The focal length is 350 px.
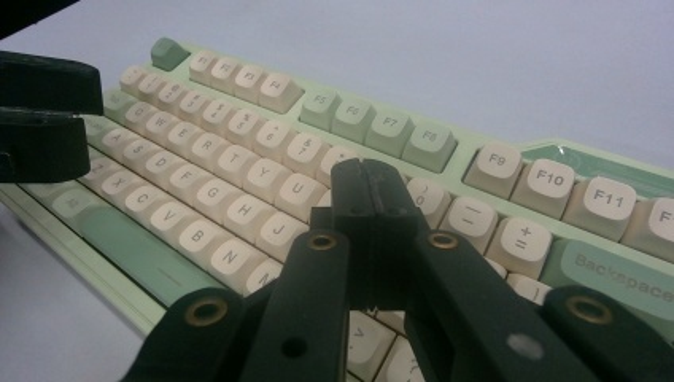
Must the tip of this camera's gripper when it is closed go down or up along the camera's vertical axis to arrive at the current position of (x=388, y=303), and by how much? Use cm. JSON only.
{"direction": "down", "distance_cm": 1.9}

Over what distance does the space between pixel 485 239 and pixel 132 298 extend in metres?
0.136

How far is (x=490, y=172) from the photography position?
131 millimetres

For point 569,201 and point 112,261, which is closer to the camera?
point 569,201

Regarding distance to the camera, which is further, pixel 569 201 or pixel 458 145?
pixel 458 145

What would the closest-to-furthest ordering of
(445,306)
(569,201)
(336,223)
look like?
(445,306) → (336,223) → (569,201)

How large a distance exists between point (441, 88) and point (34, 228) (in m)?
0.235

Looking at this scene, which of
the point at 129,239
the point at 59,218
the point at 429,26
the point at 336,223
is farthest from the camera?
the point at 429,26

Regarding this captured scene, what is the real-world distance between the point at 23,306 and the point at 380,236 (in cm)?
18.4

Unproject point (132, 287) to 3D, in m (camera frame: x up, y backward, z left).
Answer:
(-0.039, -0.138, 0.082)

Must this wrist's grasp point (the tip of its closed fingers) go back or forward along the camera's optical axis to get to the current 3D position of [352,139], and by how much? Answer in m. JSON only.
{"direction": "forward", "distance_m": 0.049}

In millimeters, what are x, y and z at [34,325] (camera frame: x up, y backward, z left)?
(-61, -155, 136)

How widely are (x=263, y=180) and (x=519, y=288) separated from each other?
10.5cm

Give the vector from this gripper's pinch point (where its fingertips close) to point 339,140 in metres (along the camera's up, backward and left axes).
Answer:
(0.030, -0.050, 0.007)

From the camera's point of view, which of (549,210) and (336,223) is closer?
(336,223)

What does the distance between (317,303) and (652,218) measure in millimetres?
120

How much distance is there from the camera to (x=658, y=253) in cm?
11.1

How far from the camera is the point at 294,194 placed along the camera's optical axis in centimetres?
14.4

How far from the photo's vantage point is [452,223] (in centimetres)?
12.3

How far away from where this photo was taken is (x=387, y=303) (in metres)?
0.079

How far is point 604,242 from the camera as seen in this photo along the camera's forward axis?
116mm

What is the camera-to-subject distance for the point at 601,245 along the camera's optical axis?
115 millimetres

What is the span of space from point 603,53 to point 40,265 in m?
0.350

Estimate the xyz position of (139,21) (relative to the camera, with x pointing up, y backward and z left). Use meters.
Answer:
(0.163, -0.331, 0.190)

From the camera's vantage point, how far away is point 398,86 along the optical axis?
8.93 inches

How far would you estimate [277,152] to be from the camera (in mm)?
159

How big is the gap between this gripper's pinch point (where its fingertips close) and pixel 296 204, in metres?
0.038
